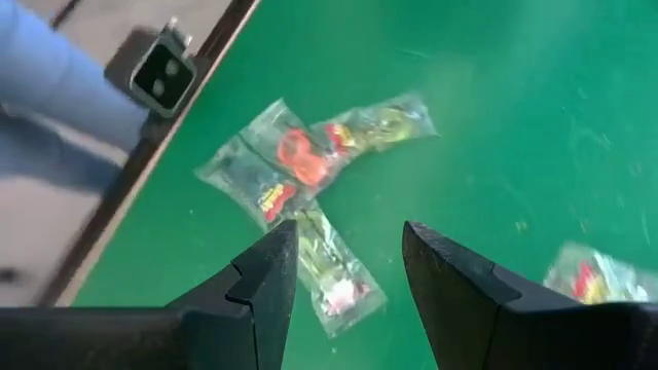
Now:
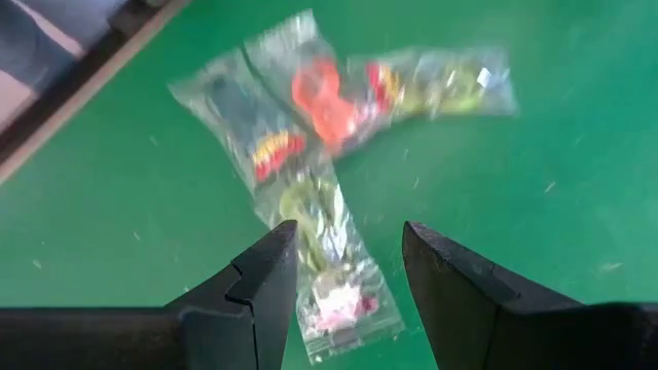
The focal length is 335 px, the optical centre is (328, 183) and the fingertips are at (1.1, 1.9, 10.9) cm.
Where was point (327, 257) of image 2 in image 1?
[324, 262]
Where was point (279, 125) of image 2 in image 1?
[274, 181]
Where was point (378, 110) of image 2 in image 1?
[339, 154]
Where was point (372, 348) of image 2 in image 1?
[370, 320]
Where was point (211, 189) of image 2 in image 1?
[236, 235]
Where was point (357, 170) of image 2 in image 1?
[333, 199]
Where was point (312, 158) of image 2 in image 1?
[301, 199]
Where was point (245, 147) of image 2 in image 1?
[254, 201]
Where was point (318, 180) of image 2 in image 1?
[308, 212]
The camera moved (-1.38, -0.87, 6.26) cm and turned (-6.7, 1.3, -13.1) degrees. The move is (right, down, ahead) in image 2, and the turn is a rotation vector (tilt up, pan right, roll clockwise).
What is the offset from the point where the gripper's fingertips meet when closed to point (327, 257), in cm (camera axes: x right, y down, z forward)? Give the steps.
Match in image 1: (324, 262)
Lens distortion: small
Corrected for the turn = (324, 262) rotated by (6.7, -1.3, 13.1) degrees = (304, 218)
Parallax in y = 218 - 257 = -39 px
Pixels from centre = 218 - 183 = 35 px
Depth = (focal length × move down - pixels from centre × move ahead) / parallax = (335 × (-0.87) - 35 × 6.26) / (-39) = (-291.45 - 219.1) / (-39) = -510.55 / (-39) = 13.1 cm
Right of the camera = (x - centre x) × depth / focal length = (327 - 328) × 13.1 / 335 = 0.0 cm
Down from the camera = (y - centre y) × depth / focal length = (257 - 183) × 13.1 / 335 = 2.9 cm
Offset = (right, down, depth) - fingertips = (0.0, 2.9, 13.1) - (1.1, 1.9, 10.9) = (-1.1, 1.0, 2.2) cm
Would the fingertips close on that exact spot? no
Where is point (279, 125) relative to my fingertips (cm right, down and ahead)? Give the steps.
Match in image 1: (274, 181)
Lens distortion: small
Corrected for the turn = (274, 181) rotated by (6.7, -1.3, 13.1) degrees = (272, 129)
Parallax in x = 272 - 279 = -7 px, too small to triangulate
Depth by eye ≈ 15.5 cm
Right of the camera = (x - centre x) × depth / focal length = (279 - 328) × 15.5 / 335 = -2.3 cm
Down from the camera = (y - centre y) × depth / focal length = (125 - 183) × 15.5 / 335 = -2.7 cm
Offset = (right, down, depth) - fingertips = (-2.3, -2.7, 15.5) - (1.1, 1.9, 10.9) = (-3.4, -4.6, 4.6) cm
Would the fingertips close on that exact spot? no
